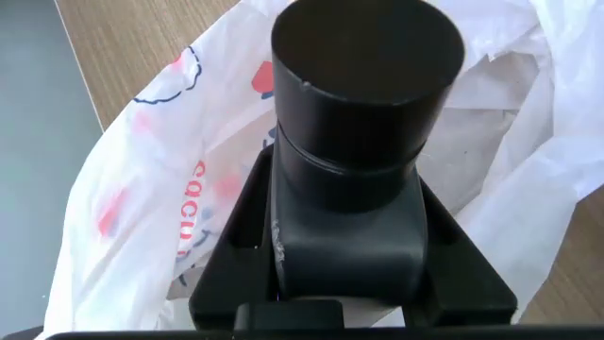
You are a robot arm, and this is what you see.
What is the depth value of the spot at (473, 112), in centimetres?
22.8 cm
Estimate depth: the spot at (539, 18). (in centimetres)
16.4 cm
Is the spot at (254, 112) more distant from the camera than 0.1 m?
yes
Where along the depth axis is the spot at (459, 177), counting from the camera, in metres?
0.216 m
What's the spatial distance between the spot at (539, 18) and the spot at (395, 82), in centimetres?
17.4 cm
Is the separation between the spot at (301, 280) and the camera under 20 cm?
yes
